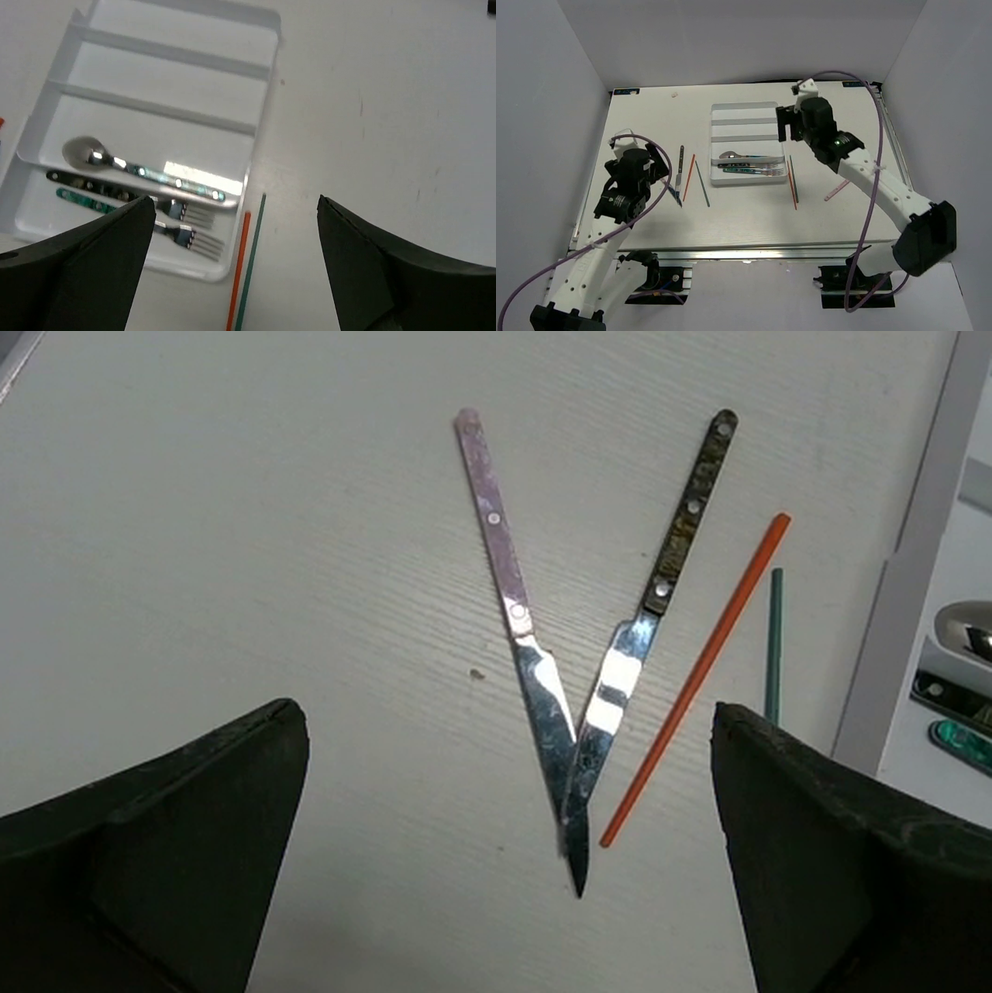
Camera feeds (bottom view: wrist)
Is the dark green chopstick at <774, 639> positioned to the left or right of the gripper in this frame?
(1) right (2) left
1
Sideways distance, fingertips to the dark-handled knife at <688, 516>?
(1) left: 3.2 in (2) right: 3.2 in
2
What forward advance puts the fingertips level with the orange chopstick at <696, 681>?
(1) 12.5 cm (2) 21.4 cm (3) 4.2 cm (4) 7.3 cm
1
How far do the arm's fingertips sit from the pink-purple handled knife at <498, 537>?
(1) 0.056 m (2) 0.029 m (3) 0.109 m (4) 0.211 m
4
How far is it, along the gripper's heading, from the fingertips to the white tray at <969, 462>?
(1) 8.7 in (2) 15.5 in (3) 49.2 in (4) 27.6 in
1
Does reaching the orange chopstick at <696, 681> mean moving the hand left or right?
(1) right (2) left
1
